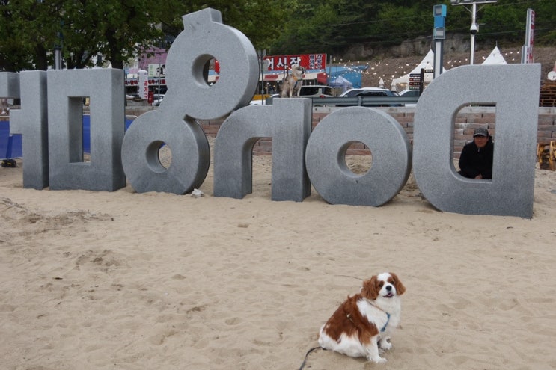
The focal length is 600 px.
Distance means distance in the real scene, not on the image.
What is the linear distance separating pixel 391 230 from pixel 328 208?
1308 mm

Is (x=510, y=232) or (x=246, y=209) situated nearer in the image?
(x=510, y=232)

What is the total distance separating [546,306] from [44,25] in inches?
673

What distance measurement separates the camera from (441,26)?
1822 centimetres

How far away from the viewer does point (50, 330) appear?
4.10m

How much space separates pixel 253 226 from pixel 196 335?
3065 mm

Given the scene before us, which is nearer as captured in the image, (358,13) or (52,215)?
(52,215)

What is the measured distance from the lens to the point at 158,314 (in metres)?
4.38

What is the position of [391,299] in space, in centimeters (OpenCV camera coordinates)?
(67, 67, 351)

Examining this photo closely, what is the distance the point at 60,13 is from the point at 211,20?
11.8 meters

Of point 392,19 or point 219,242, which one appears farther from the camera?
point 392,19

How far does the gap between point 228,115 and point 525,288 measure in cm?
533

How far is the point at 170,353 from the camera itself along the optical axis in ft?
12.4

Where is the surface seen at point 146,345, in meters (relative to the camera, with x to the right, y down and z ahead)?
(-0.85, 1.04, 3.88)

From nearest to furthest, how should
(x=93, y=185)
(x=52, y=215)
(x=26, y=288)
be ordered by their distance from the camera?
(x=26, y=288)
(x=52, y=215)
(x=93, y=185)

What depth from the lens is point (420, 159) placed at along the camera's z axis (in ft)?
25.6

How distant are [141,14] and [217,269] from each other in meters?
14.7

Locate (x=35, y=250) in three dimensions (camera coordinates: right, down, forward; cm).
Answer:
(-238, 64, 590)

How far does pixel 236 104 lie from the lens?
853 cm

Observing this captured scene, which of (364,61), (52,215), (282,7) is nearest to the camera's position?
(52,215)

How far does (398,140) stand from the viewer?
7.81 metres

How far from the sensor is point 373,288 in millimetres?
3494

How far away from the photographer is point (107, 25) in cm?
1784
